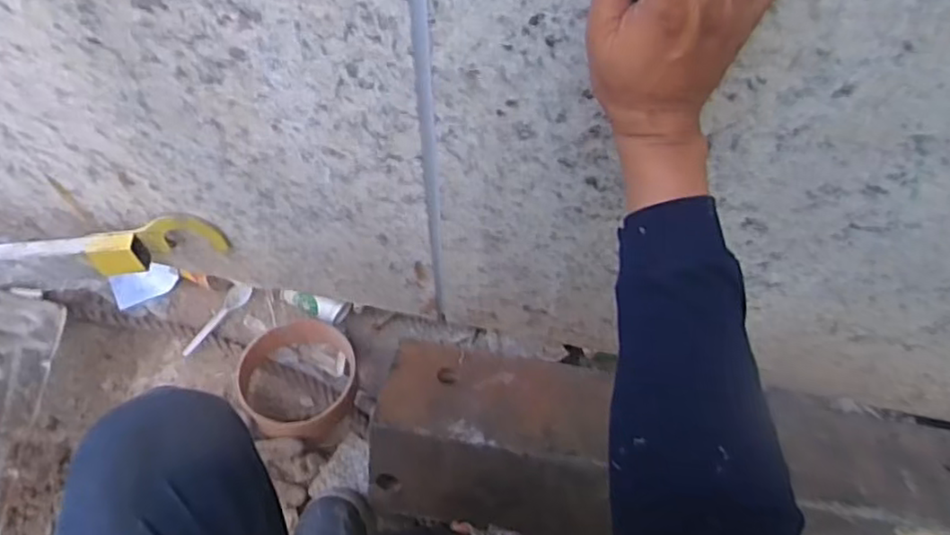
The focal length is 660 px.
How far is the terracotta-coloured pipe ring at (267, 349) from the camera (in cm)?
91.8
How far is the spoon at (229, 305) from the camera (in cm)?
100.4
